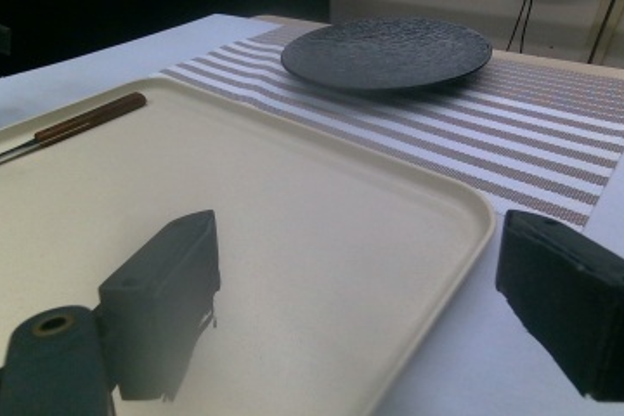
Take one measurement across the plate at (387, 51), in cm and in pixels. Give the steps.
Real span ≈ 20.0 cm
Edges: (281, 59), (491, 50)
Apparent span = √((491 - 281)² + (59 - 50)²) = 210 px
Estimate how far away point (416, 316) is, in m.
0.165
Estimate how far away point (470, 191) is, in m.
0.213
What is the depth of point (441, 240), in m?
0.199
